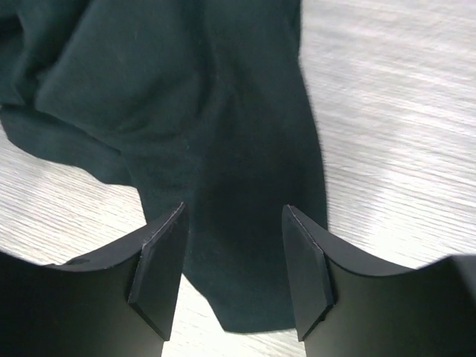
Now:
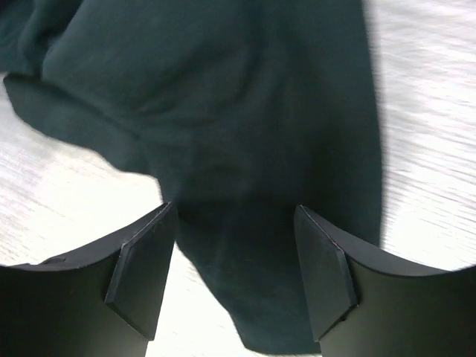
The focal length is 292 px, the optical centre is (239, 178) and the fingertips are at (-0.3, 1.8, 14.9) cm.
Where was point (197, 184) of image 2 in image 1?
[169, 189]
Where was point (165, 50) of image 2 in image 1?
[135, 81]
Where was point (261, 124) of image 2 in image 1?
[218, 135]
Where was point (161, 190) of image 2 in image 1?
[140, 198]
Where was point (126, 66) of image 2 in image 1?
[104, 95]
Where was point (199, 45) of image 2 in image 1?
[162, 75]
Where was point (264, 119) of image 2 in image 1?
[220, 131]
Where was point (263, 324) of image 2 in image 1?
[236, 306]
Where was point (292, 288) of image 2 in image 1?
[255, 273]
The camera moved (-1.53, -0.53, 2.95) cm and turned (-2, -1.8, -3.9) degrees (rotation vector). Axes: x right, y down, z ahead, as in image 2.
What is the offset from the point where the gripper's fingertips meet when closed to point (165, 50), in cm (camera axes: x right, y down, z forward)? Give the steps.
Match in image 1: (135, 81)
Lens distortion: small
Without the rotation = (135, 81) rotated by (2, 1.8, 3.9) degrees = (151, 64)
Parallax in x = 151 − 165 = -14 px
Pixels from centre = 151 − 239 = -88 px
Depth = (focal length × move right − pixels from centre × move ahead) / parallax = (292 × (-1.53) − (-88) × 2.95) / (-14) = (-446.76 − (-259.6)) / (-14) = -187.16 / (-14) = 13.4 cm
Right of the camera = (x − centre x) × depth / focal length = (165 − 239) × 13.4 / 292 = -3.4 cm
Down from the camera = (y − centre y) × depth / focal length = (50 − 178) × 13.4 / 292 = -5.9 cm
From the fingertips = (right, down, depth) − fingertips = (-3.4, -5.9, 13.4) − (-0.3, 1.8, 14.9) = (-3.1, -7.7, -1.5) cm
Would the fingertips close on that exact spot? no
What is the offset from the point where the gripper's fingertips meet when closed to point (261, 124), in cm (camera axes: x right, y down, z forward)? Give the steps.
Match in image 1: (218, 135)
Lens distortion: small
Without the rotation = (218, 135) rotated by (2, 1.8, 3.9) degrees = (230, 124)
Parallax in x = 230 − 261 = -31 px
Pixels from centre = 230 − 239 = -9 px
Depth = (focal length × move right − pixels from centre × move ahead) / parallax = (292 × (-1.53) − (-9) × 2.95) / (-31) = (-446.76 − (-26.55)) / (-31) = -420.21 / (-31) = 13.6 cm
Right of the camera = (x − centre x) × depth / focal length = (261 − 239) × 13.6 / 292 = 1.0 cm
Down from the camera = (y − centre y) × depth / focal length = (124 − 178) × 13.6 / 292 = -2.5 cm
From the fingertips = (right, down, depth) − fingertips = (1.0, -2.5, 13.6) − (-0.3, 1.8, 14.9) = (1.3, -4.3, -1.3) cm
Would the fingertips close on that exact spot? no
